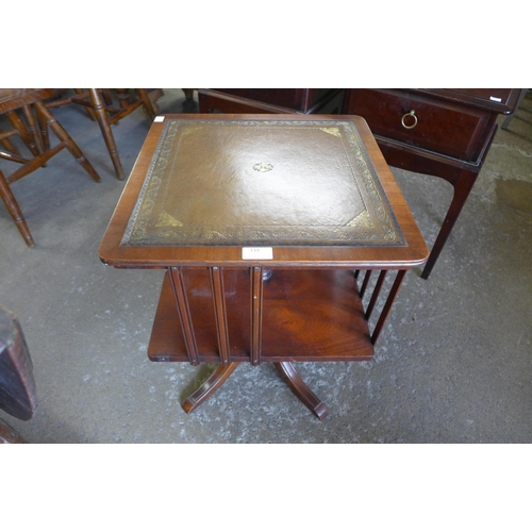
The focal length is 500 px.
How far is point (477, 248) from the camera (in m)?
1.417
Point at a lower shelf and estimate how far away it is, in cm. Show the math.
Pixel: (284, 317)
Edges: (154, 319), (363, 317)
Size in pixels = √((363 - 154)² + (319 - 317)²) = 209 px
Physical size ≈ 38.8 cm
Depth = focal length · physical size / size in pixels = 500 · 38.8 / 209 = 92.8 cm
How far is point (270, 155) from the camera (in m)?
0.919
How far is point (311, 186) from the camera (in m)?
0.851
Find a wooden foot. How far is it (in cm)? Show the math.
Pixel: (301, 388)
Edges: (278, 362), (325, 416)
Size in pixels = √((325 - 278)² + (416 - 362)²) = 72 px
Physical size ≈ 14.9 cm
Depth = focal length · physical size / size in pixels = 500 · 14.9 / 72 = 103.5 cm
